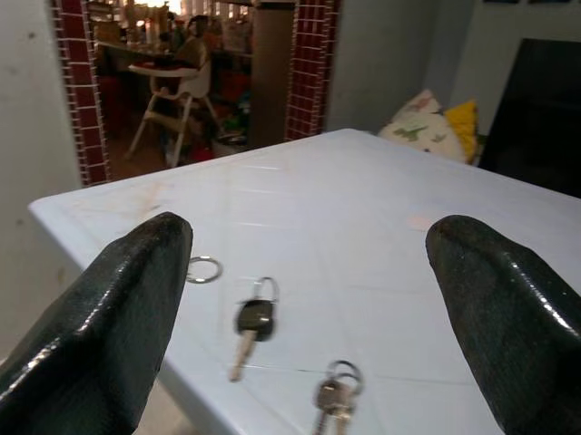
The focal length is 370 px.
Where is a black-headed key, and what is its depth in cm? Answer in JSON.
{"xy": [255, 319], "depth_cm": 30.6}
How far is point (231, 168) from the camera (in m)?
0.656
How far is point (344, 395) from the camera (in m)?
0.262
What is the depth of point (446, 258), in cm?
9.2
